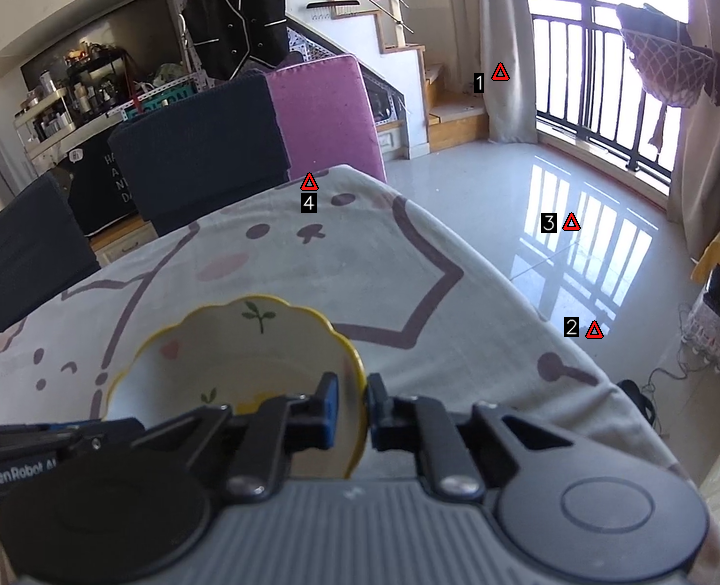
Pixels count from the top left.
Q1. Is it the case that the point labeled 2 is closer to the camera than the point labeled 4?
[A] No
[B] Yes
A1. A

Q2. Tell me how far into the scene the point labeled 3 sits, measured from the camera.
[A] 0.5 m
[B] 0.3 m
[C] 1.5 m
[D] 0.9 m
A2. C

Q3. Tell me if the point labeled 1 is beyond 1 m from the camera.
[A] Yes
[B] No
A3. A

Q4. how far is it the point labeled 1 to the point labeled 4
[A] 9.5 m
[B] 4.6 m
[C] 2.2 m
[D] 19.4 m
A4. C

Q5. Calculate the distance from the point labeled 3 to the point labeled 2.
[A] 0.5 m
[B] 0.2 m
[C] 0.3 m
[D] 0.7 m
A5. D

